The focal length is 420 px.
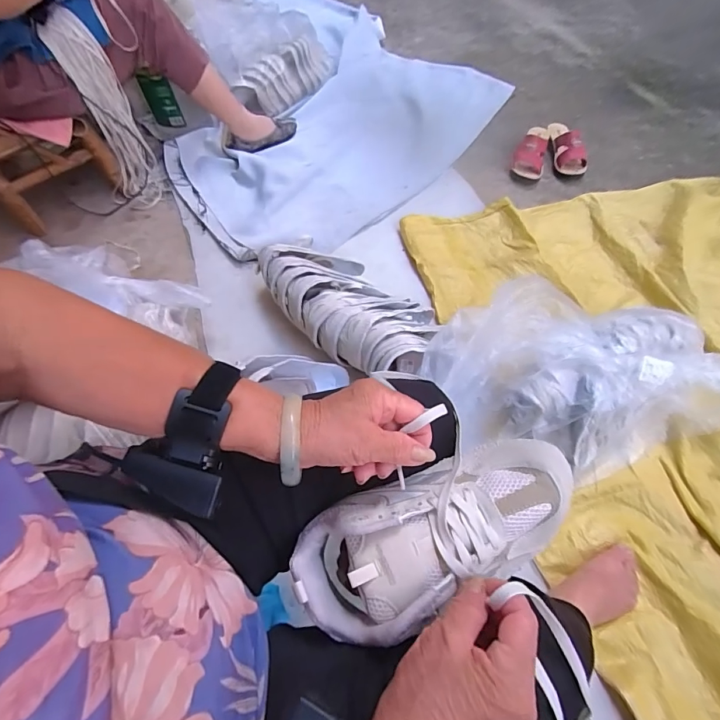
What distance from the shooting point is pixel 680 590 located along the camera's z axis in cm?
65.2

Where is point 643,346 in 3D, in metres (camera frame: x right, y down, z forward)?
(0.477, -0.023, 0.710)

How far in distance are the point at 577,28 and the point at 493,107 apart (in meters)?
0.70

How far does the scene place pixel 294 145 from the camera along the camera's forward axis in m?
1.25

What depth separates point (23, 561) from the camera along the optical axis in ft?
0.59

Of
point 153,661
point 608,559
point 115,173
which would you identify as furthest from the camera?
point 115,173

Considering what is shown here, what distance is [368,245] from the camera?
1056 mm

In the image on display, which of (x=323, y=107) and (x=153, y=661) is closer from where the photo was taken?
(x=153, y=661)

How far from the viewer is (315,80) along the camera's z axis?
1379 mm

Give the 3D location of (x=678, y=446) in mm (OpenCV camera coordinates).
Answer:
(587, 159, 775)

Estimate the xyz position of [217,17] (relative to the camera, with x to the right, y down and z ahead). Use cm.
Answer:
(-46.2, -111.5, 137.0)

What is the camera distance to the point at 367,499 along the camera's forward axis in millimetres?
356

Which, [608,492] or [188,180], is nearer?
[608,492]

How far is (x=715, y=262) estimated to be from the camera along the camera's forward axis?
1.01 m

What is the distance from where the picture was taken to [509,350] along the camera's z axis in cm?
65.2

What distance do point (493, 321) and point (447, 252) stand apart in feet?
1.20

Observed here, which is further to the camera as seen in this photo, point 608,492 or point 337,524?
point 608,492

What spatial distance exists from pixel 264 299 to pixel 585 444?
2.389ft

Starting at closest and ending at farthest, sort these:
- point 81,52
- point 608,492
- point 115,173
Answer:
point 608,492 < point 81,52 < point 115,173

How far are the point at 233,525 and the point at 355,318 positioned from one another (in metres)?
0.50

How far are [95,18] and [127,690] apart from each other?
1271mm

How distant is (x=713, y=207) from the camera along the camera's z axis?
109.1cm

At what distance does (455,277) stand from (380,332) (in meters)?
0.30
